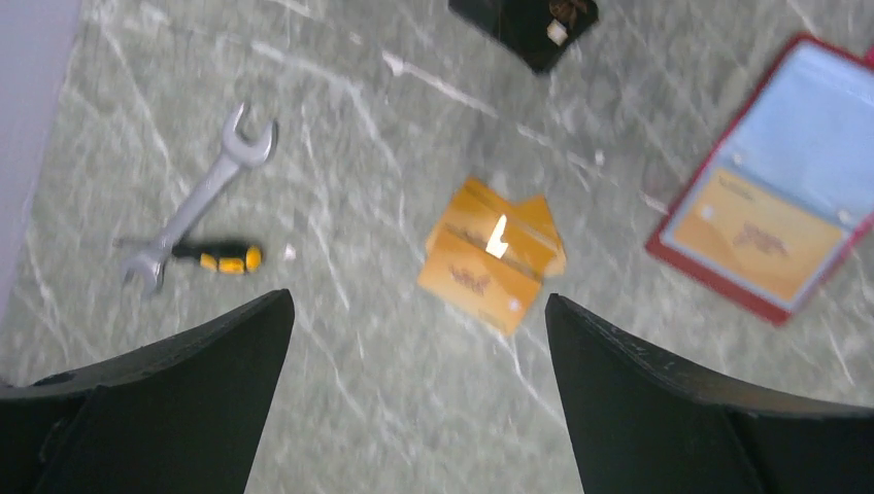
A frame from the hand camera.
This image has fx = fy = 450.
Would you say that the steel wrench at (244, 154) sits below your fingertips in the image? no
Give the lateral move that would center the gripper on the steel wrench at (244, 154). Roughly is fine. 15 cm to the left
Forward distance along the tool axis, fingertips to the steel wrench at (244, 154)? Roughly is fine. approx. 21 cm
